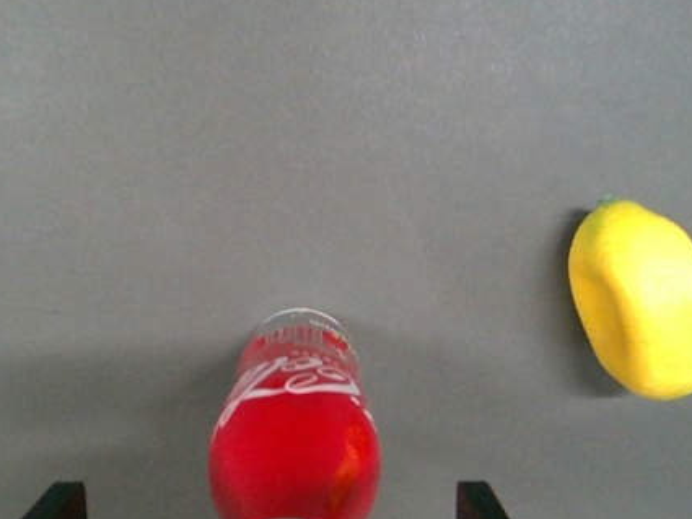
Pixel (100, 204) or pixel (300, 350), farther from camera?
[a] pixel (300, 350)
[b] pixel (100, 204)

b

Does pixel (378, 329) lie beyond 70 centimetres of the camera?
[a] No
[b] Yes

a

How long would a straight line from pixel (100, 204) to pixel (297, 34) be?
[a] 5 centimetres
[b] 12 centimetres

b

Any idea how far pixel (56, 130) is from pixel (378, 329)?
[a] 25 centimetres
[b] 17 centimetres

b

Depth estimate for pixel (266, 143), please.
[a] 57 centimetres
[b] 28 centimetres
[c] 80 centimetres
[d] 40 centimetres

b

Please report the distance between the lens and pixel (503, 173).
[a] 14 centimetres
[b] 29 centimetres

b

